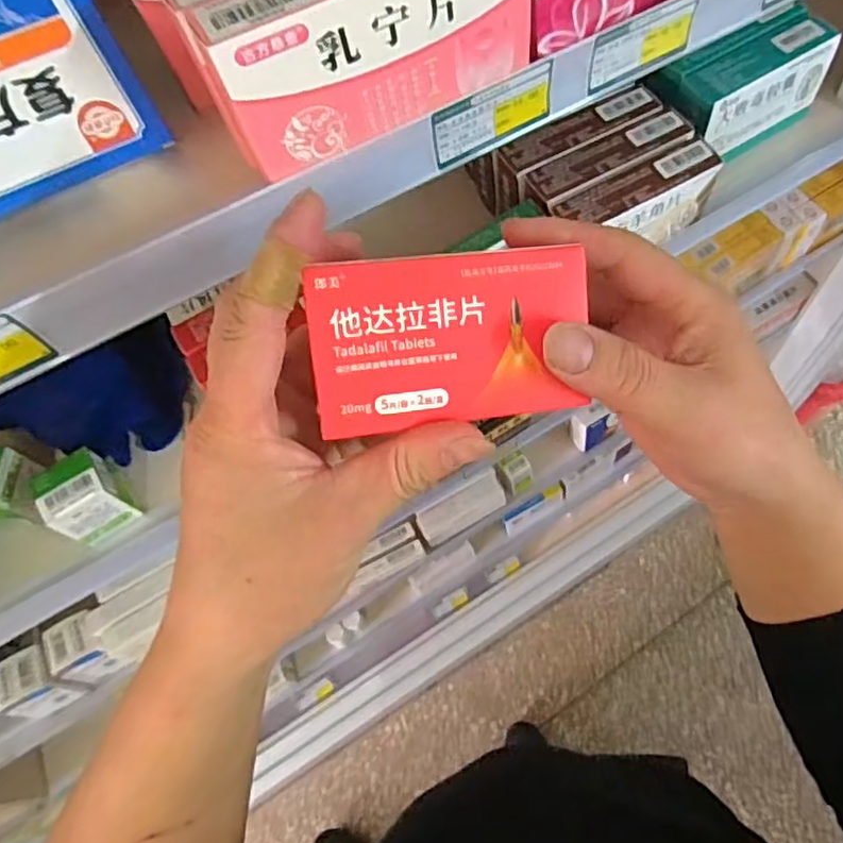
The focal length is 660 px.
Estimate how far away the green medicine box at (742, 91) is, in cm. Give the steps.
Edges: (683, 118), (838, 30)
Real span ≈ 15.0 cm
Span in pixels = √((838 - 683)² + (118 - 30)²) = 178 px
Distance = focal length × real span / span in pixels = 660 × 15.0 / 178 = 55.6 cm
